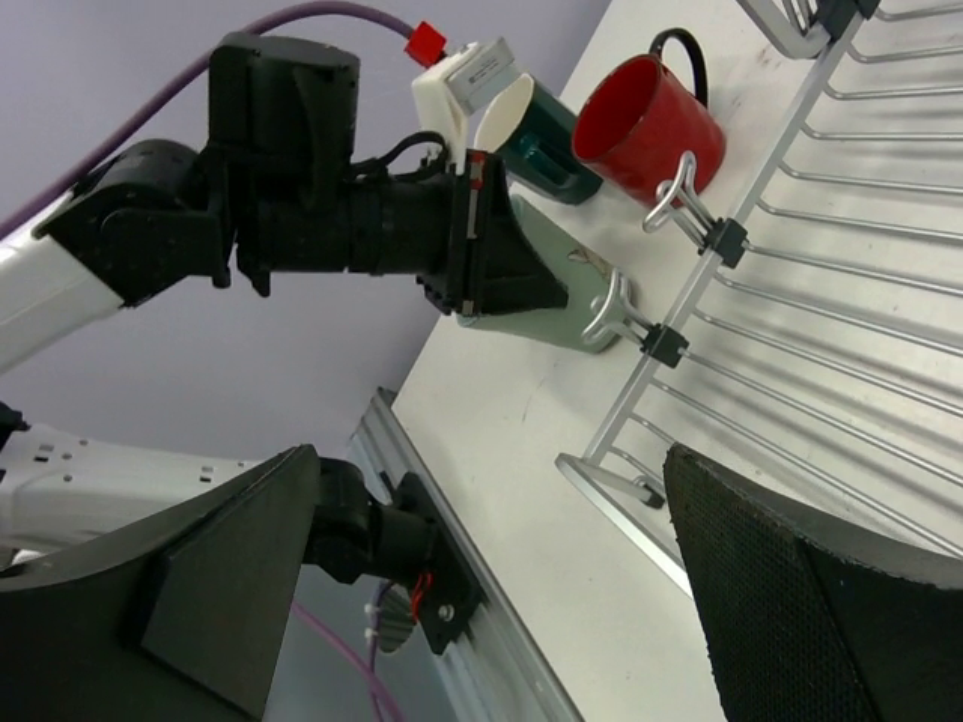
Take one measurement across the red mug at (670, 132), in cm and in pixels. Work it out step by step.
Real size ≈ 11.3 cm
Edge pixels: (611, 73), (713, 175)
Size in pixels = sqrt((713 - 611)^2 + (175 - 73)^2) = 144 px
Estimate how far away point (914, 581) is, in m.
0.065
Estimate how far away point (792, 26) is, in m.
0.295
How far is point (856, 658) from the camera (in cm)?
6.8
